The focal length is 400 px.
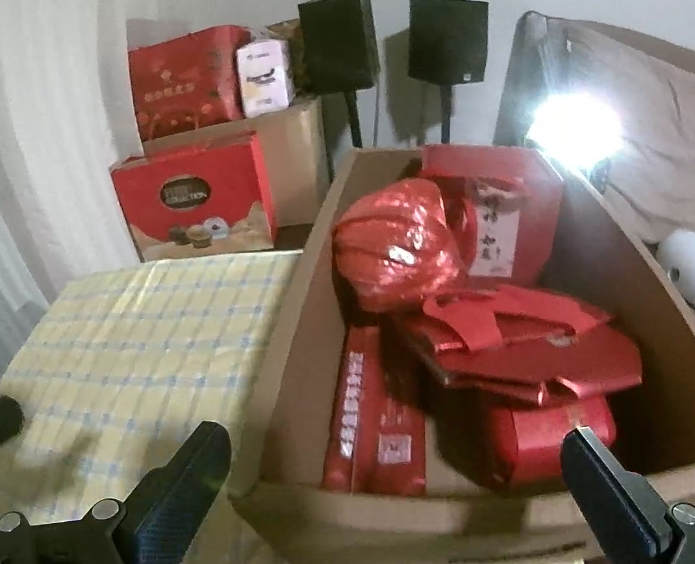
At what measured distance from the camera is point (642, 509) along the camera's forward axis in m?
0.05

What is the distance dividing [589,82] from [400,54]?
47.9 centimetres

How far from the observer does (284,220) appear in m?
0.83

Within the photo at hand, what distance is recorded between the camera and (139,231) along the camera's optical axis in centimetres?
79.9

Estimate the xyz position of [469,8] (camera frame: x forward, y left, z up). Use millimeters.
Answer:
(692, -242, 611)

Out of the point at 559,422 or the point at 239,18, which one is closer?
the point at 559,422

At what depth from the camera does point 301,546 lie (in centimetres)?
14.2

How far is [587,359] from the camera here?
0.18 m

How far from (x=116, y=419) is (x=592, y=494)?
0.31m

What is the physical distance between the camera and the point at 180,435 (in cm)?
24.4

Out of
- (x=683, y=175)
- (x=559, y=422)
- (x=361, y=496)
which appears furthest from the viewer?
(x=683, y=175)

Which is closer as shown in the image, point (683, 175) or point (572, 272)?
point (572, 272)

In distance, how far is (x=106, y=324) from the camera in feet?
1.18

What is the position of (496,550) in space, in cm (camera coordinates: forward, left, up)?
(12.2, -5.6, -10.5)

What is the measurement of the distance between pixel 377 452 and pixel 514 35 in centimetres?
102.8

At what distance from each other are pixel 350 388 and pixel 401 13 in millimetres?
973

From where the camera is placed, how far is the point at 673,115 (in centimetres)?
58.8

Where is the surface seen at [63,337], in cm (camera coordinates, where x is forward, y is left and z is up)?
(35.2, 31.6, -5.2)

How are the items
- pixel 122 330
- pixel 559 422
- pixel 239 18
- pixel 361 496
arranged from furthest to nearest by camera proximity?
pixel 239 18 → pixel 122 330 → pixel 559 422 → pixel 361 496

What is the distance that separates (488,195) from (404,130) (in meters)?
0.82

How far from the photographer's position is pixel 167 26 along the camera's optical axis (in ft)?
2.49

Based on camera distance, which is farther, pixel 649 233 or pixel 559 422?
pixel 649 233

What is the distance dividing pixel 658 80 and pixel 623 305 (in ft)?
2.52
